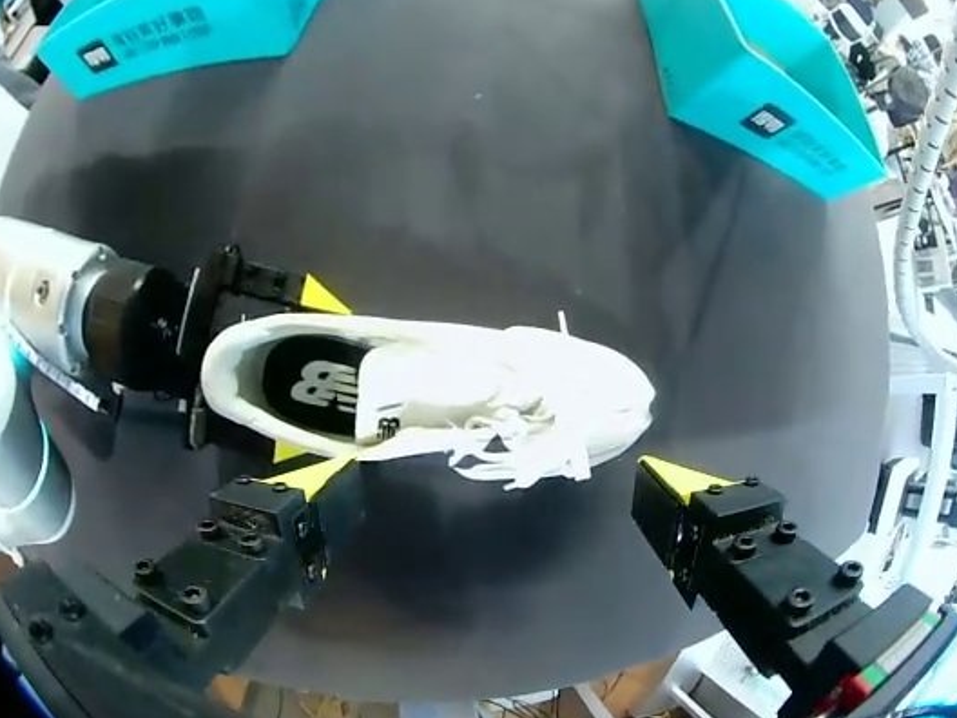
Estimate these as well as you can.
<question>If a laser pointer's dot moved from the insole to the shoe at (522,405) on a screen displaying this picture, would it travel left or right?
[A] right [B] left</question>
<answer>A</answer>
<question>Starting at the shoe in the picture, which horizontal direction leads away from the insole, left or right?
[A] right [B] left</question>
<answer>A</answer>
